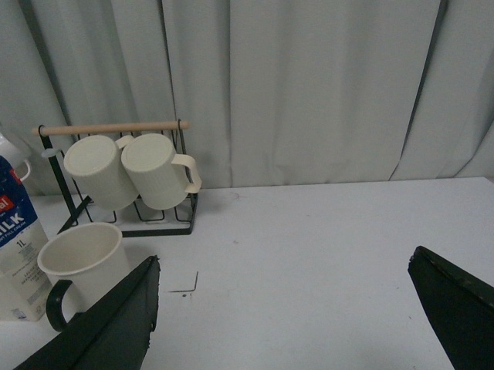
Forward gap along the gripper's axis between gripper tips and the cup at (153, 165) (inches)? Return JSON.
Answer: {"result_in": 12.2}
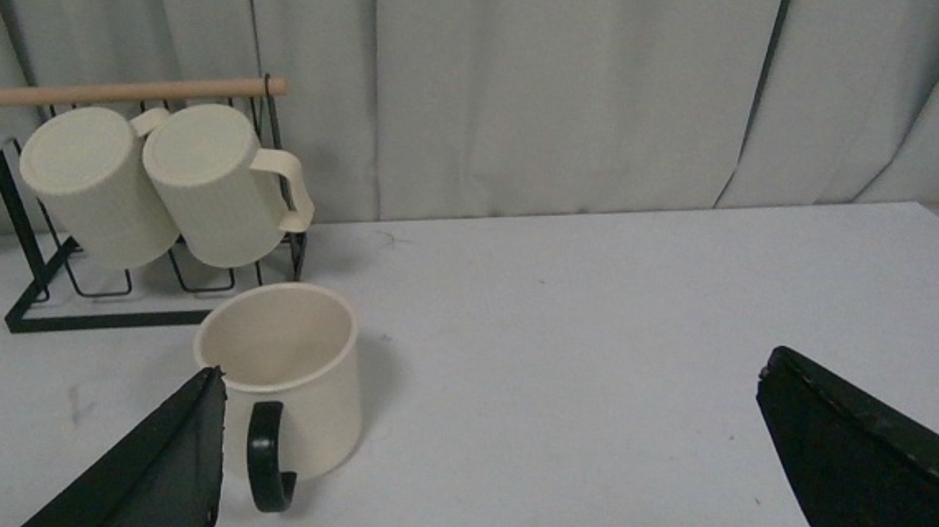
Forward gap along the gripper's axis between gripper tips and the cup at (282, 340) (inches)? Return JSON.
Answer: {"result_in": 10.4}
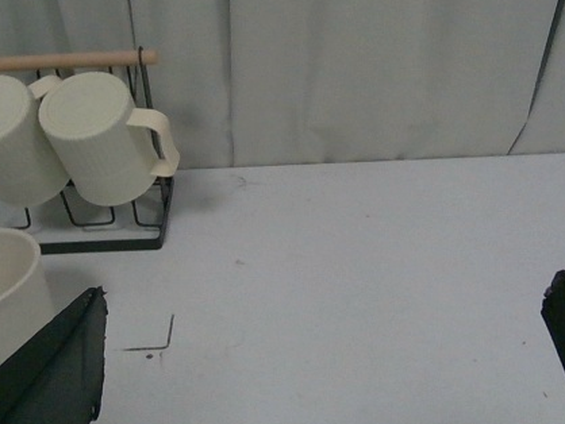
Forward gap along the gripper's axis between gripper tips and the cup at (92, 123) (inches)? Return JSON.
Answer: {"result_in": 12.3}
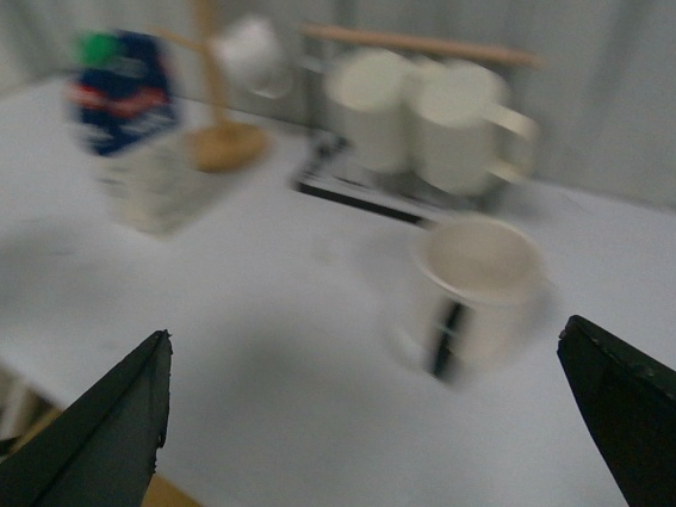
Forward gap along the gripper's axis between gripper tips and the cup at (459, 110) (inches)? Return JSON.
Answer: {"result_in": 12.6}
